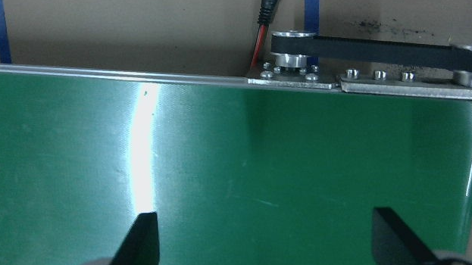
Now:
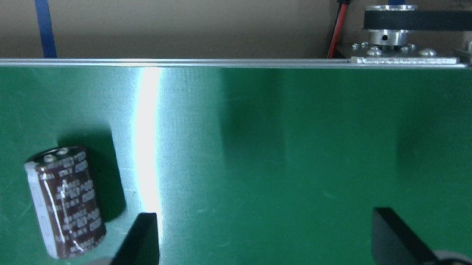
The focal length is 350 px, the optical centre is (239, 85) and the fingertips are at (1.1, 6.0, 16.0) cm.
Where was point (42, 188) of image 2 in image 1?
out of view
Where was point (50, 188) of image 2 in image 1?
out of view
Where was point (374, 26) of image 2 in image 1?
[278, 50]
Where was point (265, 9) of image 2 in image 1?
[195, 25]
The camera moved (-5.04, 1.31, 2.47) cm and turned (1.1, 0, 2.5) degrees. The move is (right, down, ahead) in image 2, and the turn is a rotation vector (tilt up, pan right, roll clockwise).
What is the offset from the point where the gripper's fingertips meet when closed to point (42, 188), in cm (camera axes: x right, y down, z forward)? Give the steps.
Match in image 1: out of view, so can't triangulate
Depth ≈ 17.5 cm
Right of the camera = (x - centre x) × depth / focal length = (42 - 239) × 17.5 / 350 = -9.8 cm
Down from the camera = (y - centre y) × depth / focal length = (188 - 85) × 17.5 / 350 = 5.2 cm
Offset = (right, down, depth) - fingertips = (-9.8, 5.2, 17.5) - (1.1, 6.0, 16.0) = (-10.9, -0.8, 1.5) cm
Would closing now pinch that exact spot? no
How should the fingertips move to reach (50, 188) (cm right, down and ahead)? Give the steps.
Match in image 1: out of view, so can't triangulate
Depth ≈ 17.6 cm
Right of the camera = (x - centre x) × depth / focal length = (50 - 239) × 17.6 / 350 = -9.5 cm
Down from the camera = (y - centre y) × depth / focal length = (188 - 85) × 17.6 / 350 = 5.2 cm
Offset = (right, down, depth) - fingertips = (-9.5, 5.2, 17.6) - (1.1, 6.0, 16.0) = (-10.6, -0.8, 1.6) cm
Would closing now pinch that exact spot? no
